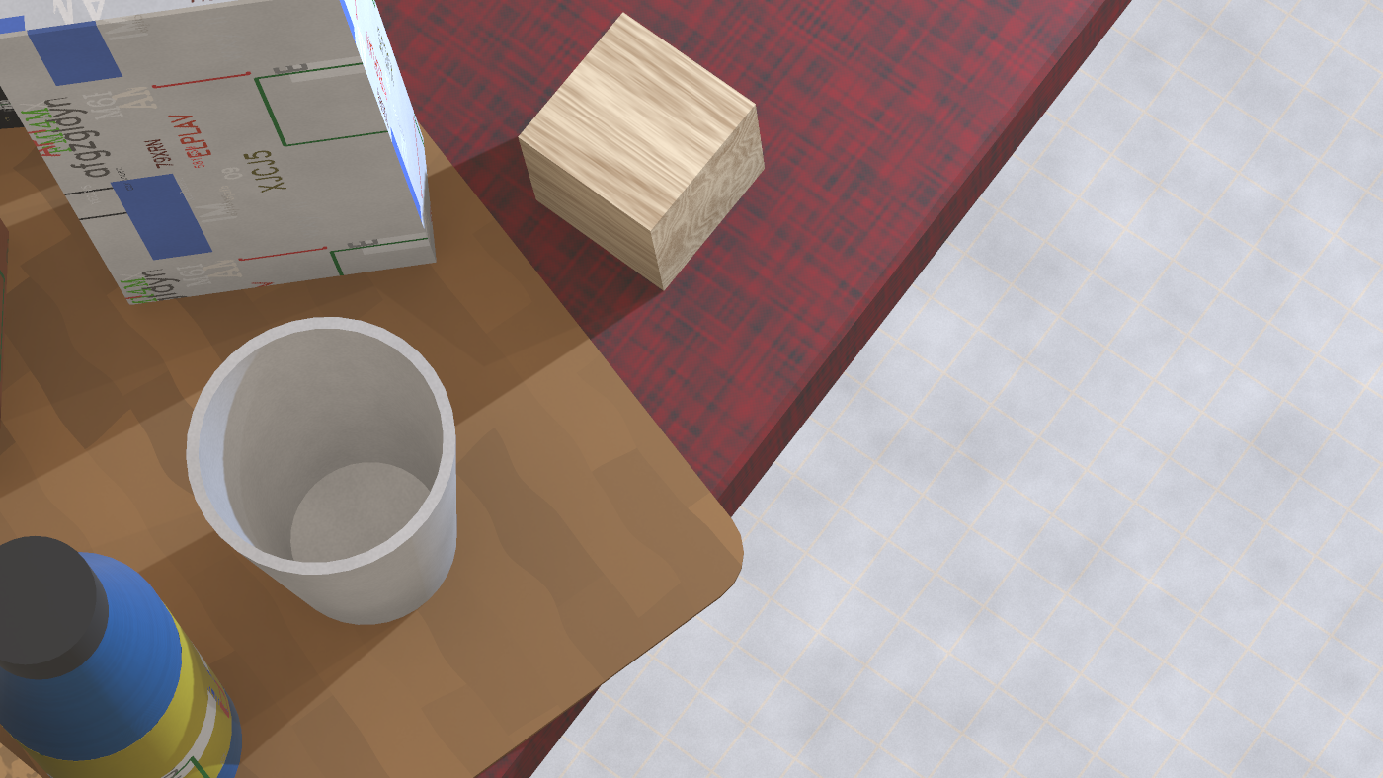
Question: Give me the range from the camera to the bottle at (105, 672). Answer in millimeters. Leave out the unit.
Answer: 908

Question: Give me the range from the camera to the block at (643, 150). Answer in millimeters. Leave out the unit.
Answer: 1016

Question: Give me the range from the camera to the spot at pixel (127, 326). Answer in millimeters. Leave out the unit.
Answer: 1056

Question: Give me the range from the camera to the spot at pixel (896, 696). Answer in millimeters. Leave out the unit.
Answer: 1924

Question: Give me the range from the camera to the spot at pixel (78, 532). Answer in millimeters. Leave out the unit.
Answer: 1038

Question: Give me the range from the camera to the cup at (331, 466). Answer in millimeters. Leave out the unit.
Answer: 1032

